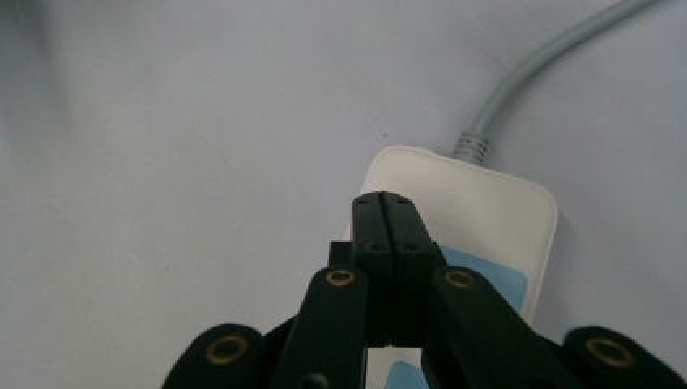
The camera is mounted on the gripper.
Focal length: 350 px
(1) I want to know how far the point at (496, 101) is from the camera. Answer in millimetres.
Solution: 163 millimetres
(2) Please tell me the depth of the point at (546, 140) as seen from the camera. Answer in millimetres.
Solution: 159 millimetres
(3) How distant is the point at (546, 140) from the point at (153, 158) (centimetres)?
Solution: 19.9 centimetres
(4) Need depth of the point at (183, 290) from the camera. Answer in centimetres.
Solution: 17.1 centimetres
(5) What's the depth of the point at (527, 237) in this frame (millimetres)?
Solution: 124 millimetres
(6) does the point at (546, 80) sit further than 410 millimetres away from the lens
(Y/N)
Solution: N
